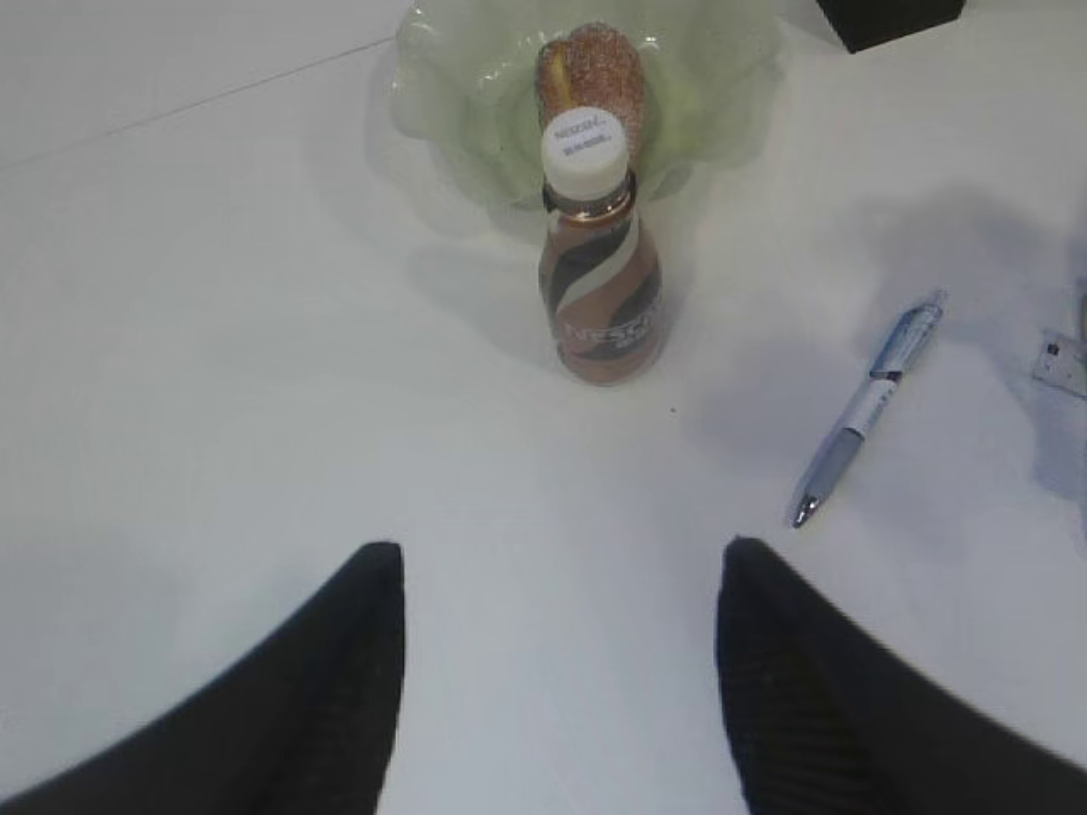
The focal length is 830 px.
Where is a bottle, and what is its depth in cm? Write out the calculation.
Location: (598, 264)
Edges: (546, 246), (653, 246)
Size in the image = 653 − 546 = 107 px
True size ≈ 4.7 cm
Distance = focal length × true size ÷ size in the image = 830 × 4.7 ÷ 107 = 36.5 cm
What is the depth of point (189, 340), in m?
0.484
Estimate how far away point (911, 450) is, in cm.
40.4
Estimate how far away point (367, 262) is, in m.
0.491
